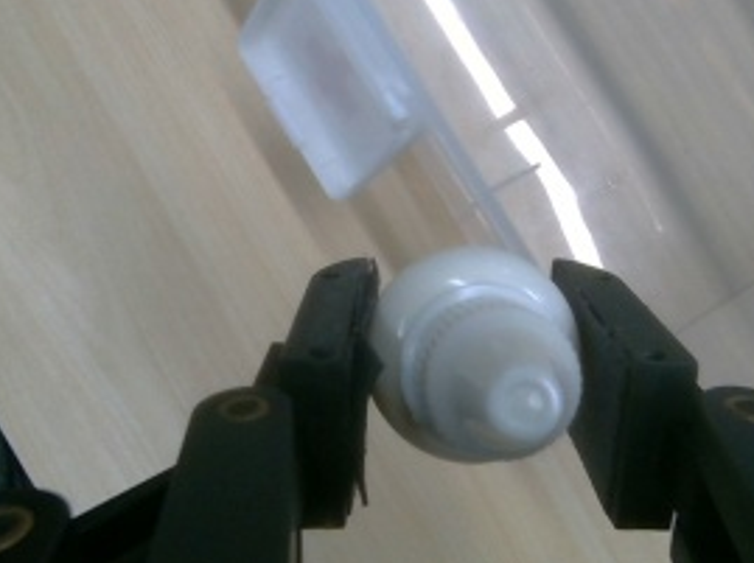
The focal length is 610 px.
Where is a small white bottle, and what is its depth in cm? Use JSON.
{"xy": [472, 329], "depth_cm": 7.9}
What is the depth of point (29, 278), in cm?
26.1
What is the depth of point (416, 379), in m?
0.082
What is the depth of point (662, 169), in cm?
26.7
